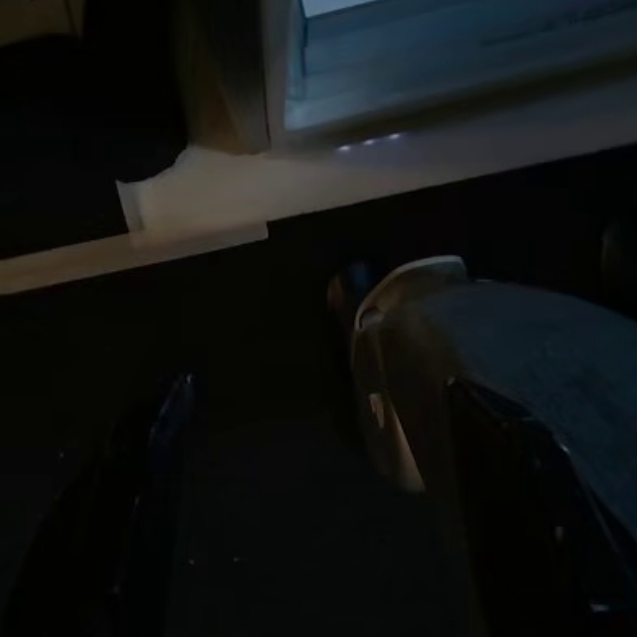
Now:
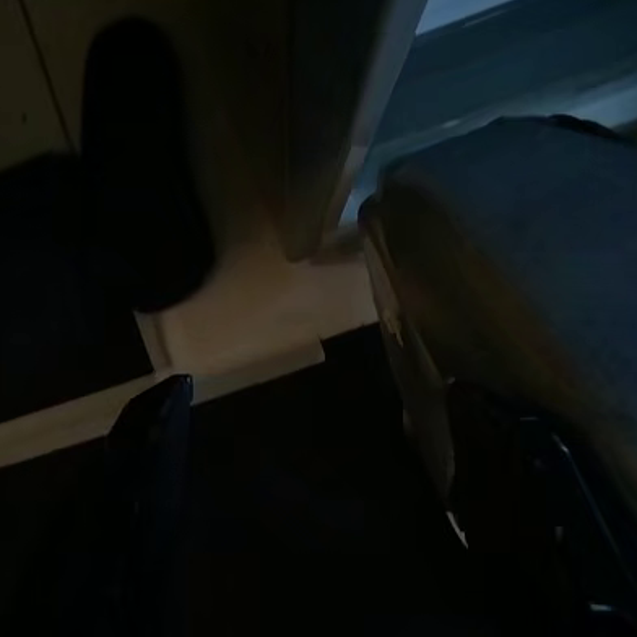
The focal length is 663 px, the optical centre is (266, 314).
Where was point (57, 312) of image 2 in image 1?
[51, 173]
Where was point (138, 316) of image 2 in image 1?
[119, 184]
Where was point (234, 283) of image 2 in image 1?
[201, 166]
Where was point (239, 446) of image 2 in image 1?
[192, 299]
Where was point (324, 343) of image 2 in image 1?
[268, 224]
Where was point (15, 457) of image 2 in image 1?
[10, 289]
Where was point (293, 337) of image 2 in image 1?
[244, 216]
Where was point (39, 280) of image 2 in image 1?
[38, 144]
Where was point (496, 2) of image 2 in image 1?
out of view
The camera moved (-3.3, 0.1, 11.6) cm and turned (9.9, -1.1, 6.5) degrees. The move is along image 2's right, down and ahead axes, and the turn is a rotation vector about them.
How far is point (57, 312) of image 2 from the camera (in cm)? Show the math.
Match in image 1: (51, 173)
Lens distortion: small
Without the rotation = (51, 173) rotated by (-9.9, 1.1, -6.5) degrees = (61, 314)
Parallax in x = 61 − 57 = 4 px, too small to triangulate
Depth ≈ 51.6 cm
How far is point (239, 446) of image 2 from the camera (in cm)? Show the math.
Match in image 1: (192, 299)
Lens distortion: small
Without the rotation = (192, 299) rotated by (-9.9, 1.1, -6.5) degrees = (209, 422)
Parallax in x = 209 − 239 = -30 px
Pixels from centre = 209 − 266 = -57 px
Depth = (focal length × move right − pixels from centre × move ahead) ÷ parallax = (663 × (-3.3) − (-57) × 11.6) ÷ (-30) = (-2187.9 − (-661.2)) ÷ (-30) = -1526.7 ÷ (-30) = 50.9 cm
